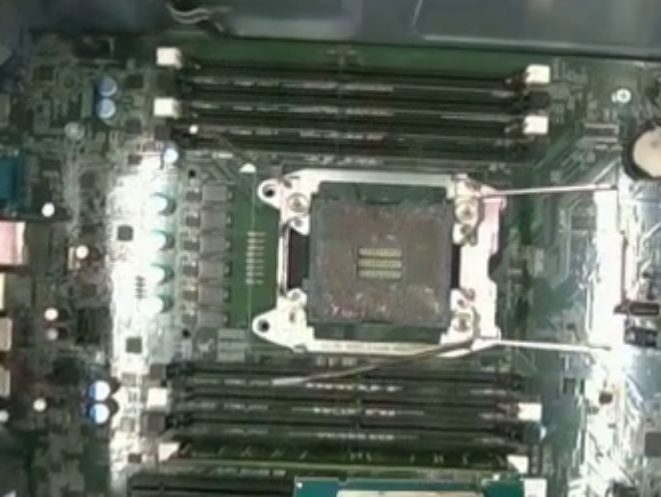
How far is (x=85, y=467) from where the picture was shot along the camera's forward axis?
1.082 ft

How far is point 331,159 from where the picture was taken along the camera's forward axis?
334mm

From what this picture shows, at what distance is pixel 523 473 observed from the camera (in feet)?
1.073

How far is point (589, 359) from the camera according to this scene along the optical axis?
1.080 feet

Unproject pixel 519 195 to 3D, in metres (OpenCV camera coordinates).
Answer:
(0.080, -0.022, 0.333)

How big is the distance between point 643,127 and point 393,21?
11.5cm

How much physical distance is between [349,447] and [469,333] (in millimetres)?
69

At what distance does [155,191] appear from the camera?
13.18 inches

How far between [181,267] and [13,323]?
0.229 ft

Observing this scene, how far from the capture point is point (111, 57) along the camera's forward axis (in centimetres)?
33.8

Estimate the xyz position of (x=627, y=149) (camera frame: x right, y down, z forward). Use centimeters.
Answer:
(12.6, -4.2, 33.3)

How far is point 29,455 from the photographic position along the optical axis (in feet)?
1.085

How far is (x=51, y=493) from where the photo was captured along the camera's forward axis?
0.329 m

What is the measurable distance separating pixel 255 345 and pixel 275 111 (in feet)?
0.321

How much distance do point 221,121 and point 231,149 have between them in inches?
0.48

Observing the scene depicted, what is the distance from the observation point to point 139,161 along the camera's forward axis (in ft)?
1.101

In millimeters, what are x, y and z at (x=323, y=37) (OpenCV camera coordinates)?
(-3, -88, 336)

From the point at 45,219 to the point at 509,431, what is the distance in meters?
0.211
